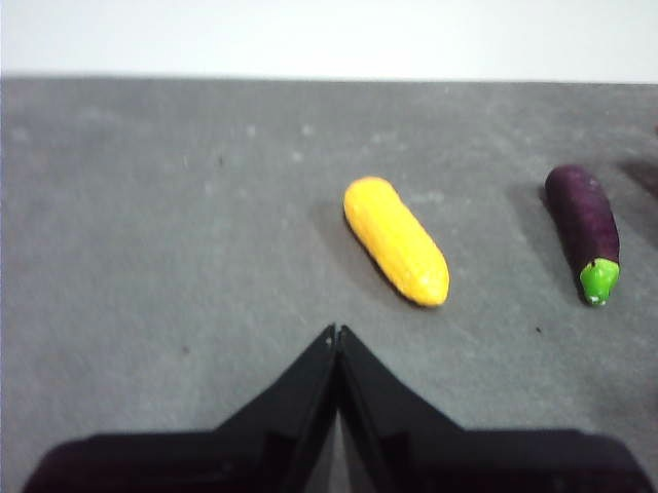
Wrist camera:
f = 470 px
| the eggplant located at (585, 232) z distance from camera (mm) | 350 |
| the spot at (508, 190) z-depth (mm) | 451 |
| depth reading for the yellow vegetable located at (396, 239) (mm) | 317 |
| measured depth of the spot at (589, 285) (mm) | 320 |
| estimated 3D distance, the yellow vegetable located at (396, 239) to the eggplant located at (585, 232) (mm) | 149 |
